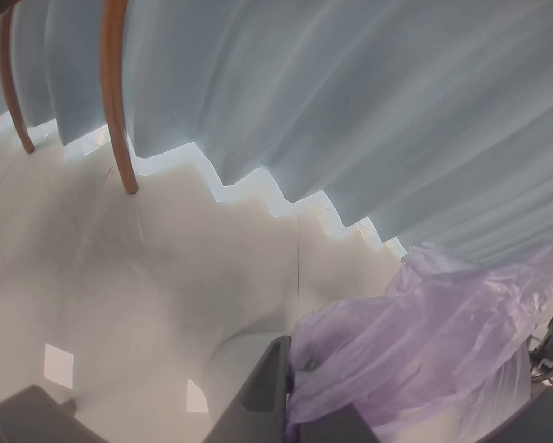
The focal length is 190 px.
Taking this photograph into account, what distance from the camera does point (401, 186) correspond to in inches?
15.62

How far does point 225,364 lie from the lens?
26.6cm

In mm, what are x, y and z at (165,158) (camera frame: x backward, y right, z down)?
(-415, -271, -160)

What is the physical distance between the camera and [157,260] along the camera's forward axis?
0.311 meters

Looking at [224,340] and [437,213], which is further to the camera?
[437,213]

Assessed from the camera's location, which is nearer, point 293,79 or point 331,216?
point 293,79

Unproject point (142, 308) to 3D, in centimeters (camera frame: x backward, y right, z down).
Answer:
(-26.0, -23.5, 14.3)

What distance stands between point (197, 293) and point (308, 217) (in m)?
0.358

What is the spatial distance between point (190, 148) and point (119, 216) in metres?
0.248

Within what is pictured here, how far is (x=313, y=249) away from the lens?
49.3 centimetres

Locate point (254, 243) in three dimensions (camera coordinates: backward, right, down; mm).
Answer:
(-423, -51, 49)

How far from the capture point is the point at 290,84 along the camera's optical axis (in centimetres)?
25.1

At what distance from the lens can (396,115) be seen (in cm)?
25.4

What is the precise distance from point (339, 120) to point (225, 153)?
23.1 centimetres

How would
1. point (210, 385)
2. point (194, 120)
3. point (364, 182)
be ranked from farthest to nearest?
point (364, 182), point (194, 120), point (210, 385)

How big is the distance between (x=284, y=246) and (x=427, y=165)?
386 millimetres

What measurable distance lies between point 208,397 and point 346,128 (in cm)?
53.9

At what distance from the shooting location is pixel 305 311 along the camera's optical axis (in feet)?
1.289

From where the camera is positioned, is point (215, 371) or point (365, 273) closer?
point (215, 371)

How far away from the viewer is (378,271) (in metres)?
0.585

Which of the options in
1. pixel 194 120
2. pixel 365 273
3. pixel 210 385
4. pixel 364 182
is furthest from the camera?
pixel 365 273

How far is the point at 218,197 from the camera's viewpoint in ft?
1.430

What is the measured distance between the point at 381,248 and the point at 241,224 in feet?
1.794
